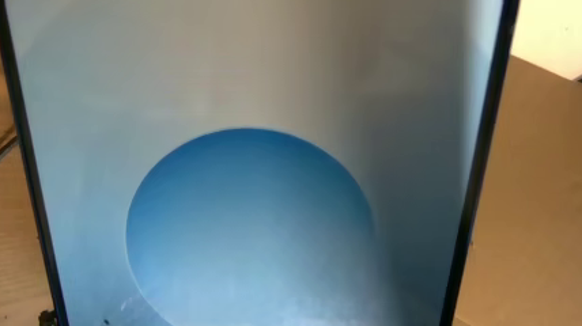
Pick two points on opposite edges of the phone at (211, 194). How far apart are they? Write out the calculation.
Physical span ≈ 7.3 cm
Opposite edges: (31, 194), (479, 194)
Span in the image = 479 − 31 = 448 px
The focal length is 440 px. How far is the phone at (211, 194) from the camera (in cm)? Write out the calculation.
Distance = focal length × physical span / span in the image = 440 × 7.3 / 448 = 7.2 cm
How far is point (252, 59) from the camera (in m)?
0.065
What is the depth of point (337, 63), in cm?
6.4
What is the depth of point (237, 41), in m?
0.064
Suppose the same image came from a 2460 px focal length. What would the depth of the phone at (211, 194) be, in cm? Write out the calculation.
Distance = focal length × physical span / span in the image = 2460 × 7.3 / 448 = 40.1 cm
